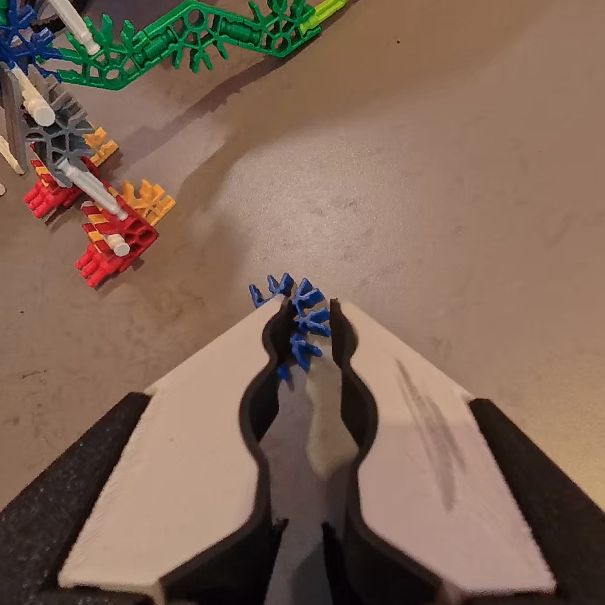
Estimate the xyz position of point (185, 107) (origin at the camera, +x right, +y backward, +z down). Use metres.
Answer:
(-0.054, -0.239, -0.088)

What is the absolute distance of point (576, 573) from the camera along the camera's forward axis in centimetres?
6.0

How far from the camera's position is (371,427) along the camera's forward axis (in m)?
0.097

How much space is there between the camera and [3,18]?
0.167 m

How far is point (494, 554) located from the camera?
0.207 ft

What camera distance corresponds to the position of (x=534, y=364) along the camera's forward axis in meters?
0.139

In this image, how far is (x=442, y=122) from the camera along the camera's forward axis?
7.26 inches

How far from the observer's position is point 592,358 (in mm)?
134

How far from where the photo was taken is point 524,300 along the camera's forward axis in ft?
0.484

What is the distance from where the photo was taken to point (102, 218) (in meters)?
0.201

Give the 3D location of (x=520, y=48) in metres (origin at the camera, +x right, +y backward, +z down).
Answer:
(0.079, -0.185, -0.090)

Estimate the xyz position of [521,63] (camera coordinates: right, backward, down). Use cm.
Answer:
(7.8, -18.2, -8.3)

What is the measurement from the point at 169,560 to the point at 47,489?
2.5 centimetres
